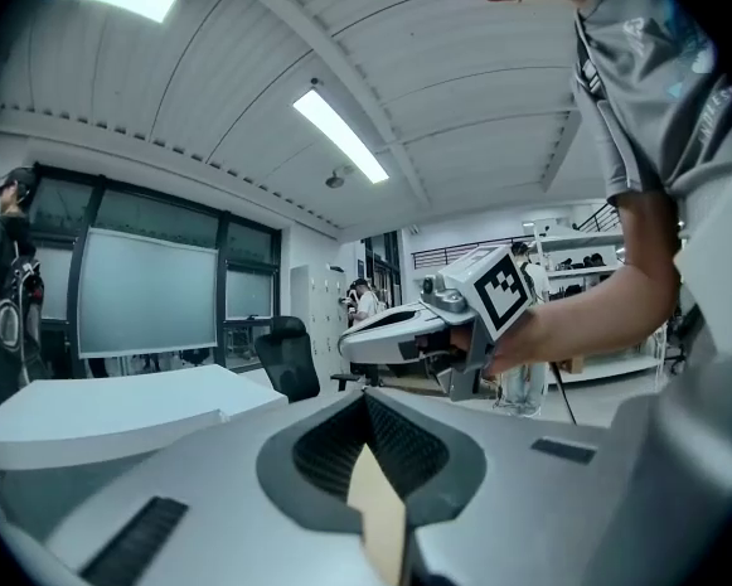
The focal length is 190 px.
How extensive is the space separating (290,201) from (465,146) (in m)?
2.608

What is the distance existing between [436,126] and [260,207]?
2.483 metres

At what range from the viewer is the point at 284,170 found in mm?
2058

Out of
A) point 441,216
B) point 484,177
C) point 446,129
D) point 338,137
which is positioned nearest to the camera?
point 338,137

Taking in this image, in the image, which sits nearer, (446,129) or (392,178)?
(446,129)

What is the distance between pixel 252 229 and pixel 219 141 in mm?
1513

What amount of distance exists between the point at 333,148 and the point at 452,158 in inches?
58.62

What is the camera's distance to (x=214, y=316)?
6.793 ft

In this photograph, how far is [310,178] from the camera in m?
2.287

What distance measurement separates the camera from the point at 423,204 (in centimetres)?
283.1

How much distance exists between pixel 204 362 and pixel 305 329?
67.49 inches

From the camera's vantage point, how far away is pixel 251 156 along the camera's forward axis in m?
1.705

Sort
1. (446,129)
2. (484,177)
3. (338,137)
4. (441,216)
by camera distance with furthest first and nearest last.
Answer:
(441,216)
(484,177)
(446,129)
(338,137)

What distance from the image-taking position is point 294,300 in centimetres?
272.7

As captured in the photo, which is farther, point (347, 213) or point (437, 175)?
point (347, 213)

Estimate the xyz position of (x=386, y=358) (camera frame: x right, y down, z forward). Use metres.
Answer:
(0.020, 0.064, 0.178)

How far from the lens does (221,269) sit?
7.081 ft

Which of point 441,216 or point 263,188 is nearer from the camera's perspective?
point 263,188

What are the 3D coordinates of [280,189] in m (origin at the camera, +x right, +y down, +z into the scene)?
(-1.250, -1.518, 2.424)

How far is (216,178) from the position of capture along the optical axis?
5.735 ft

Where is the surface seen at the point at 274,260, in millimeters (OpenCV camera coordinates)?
(-1574, -565, 3019)

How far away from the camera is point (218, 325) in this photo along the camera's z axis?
2070mm

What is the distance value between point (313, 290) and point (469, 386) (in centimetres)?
261.9
